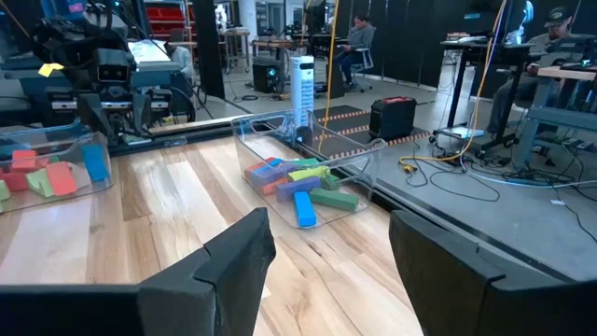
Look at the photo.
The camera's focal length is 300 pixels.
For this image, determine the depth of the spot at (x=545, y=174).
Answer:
2783 mm
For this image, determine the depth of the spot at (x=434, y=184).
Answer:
2598 mm
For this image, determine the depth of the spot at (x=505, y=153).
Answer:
3234 mm
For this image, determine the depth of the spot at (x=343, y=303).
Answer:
316 mm
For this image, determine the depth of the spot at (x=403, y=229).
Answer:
94 mm
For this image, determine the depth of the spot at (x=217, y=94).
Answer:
4509 mm
